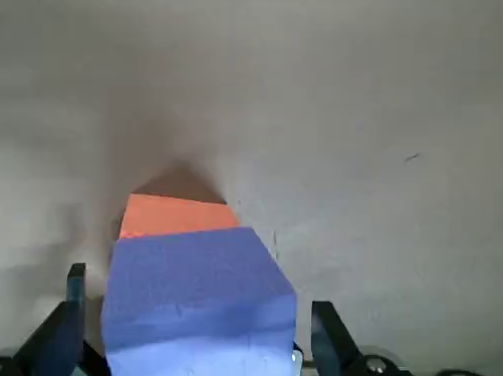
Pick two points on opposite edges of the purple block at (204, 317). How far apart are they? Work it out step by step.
True size ≈ 5.7 cm
Endpoints: (101, 317), (294, 317)
Size in the image = 294 − 101 = 193 px
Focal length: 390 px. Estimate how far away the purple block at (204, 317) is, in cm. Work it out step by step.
Depth = focal length × true size ÷ size in the image = 390 × 5.7 ÷ 193 = 11.5 cm
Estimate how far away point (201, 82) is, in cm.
21.8
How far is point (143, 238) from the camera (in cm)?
16.0
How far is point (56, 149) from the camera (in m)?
0.213
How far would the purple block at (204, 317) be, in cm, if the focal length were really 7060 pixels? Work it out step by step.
Depth = focal length × true size ÷ size in the image = 7060 × 5.7 ÷ 193 = 208.5 cm
